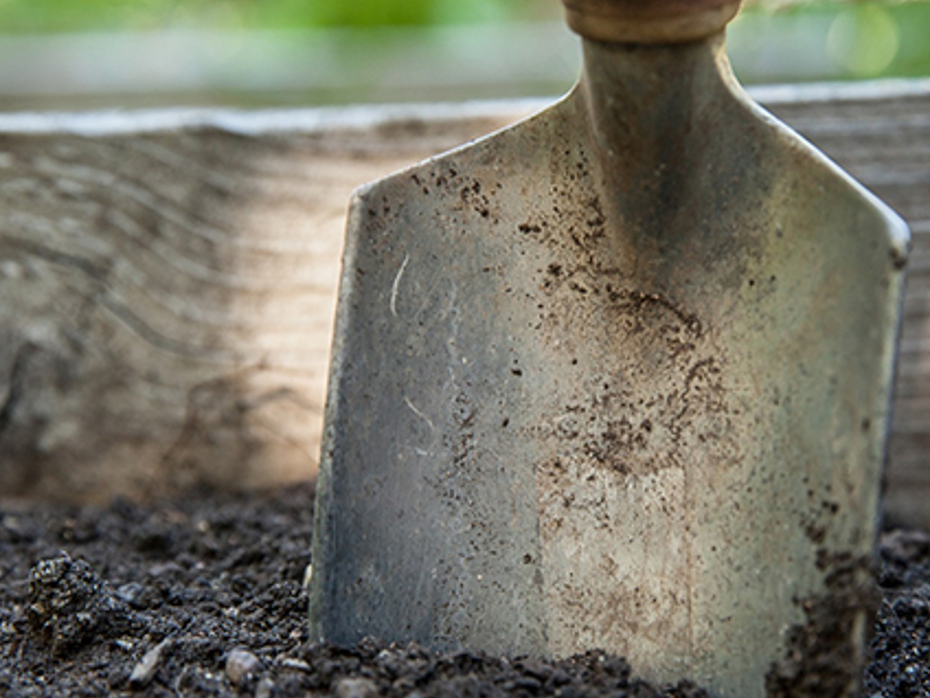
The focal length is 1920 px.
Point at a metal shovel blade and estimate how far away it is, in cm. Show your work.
Pixel: (621, 396)
Edges: (615, 47), (641, 672)
Span in pixels = sqrt((641 - 615)^2 + (672 - 47)^2) = 626 px
Actual span ≈ 10.2 cm
Distance from the camera = focal length * actual span / span in pixels = 1920 * 10.2 / 626 = 31.3 cm
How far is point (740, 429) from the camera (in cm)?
30.4
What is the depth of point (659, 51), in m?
0.29
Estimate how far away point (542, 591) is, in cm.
31.5
